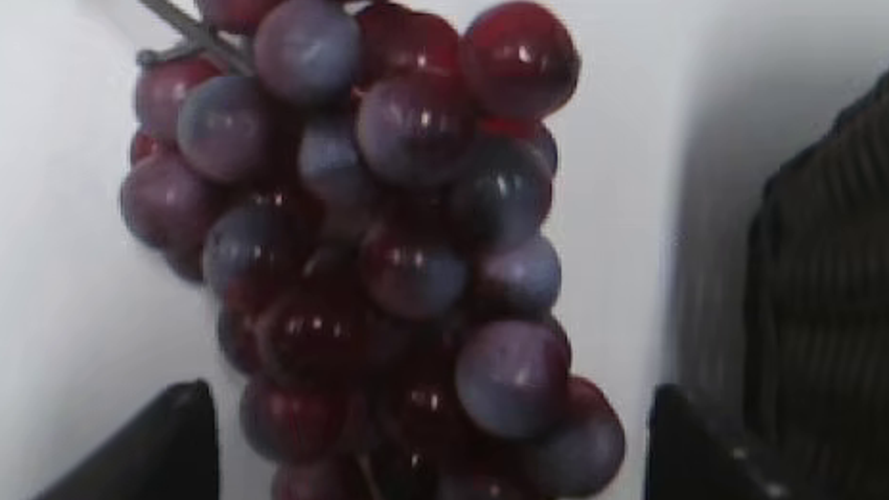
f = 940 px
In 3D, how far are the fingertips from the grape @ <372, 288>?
3.8 cm
